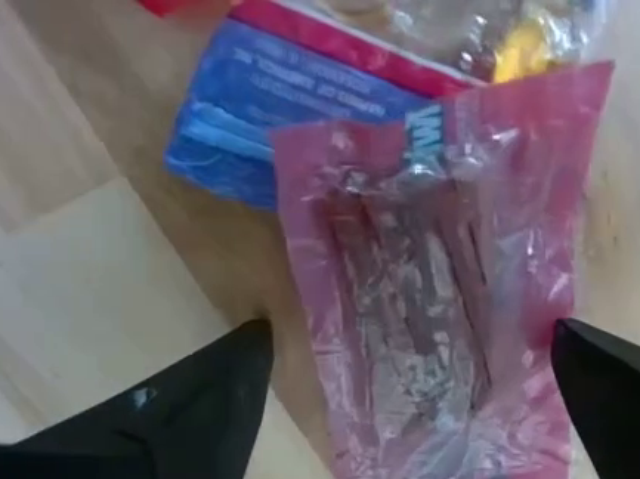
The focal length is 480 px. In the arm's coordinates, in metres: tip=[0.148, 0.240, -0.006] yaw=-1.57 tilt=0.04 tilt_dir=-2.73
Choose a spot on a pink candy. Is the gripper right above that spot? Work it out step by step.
Pink candy: at (436, 293)
Going straight down, the gripper lands at: (426, 346)
Gap right in the picture: about 0.001 m
Gap up in the picture: about 0.016 m
Picture right, in the arm's axes = (cos(yaw), sin(yaw)) = (cos(-1.57), sin(-1.57)) = (0.001, -1.000)
Picture up, in the arm's axes = (-sin(yaw), cos(yaw)) = (1.000, 0.001)
Move = gap right * picture right + gap up * picture up = 0.001 * (0.001, -1.000) + 0.016 * (1.000, 0.001) = (0.016, -0.001) m
New position = tip + move = (0.148, 0.240) + (0.016, -0.001) = (0.164, 0.239) m
Length of the move = sqrt(0.016^2 + (-0.001)^2) = 0.016 m
Lined up (within 0.02 m)? 0.016 < 0.02, so yes
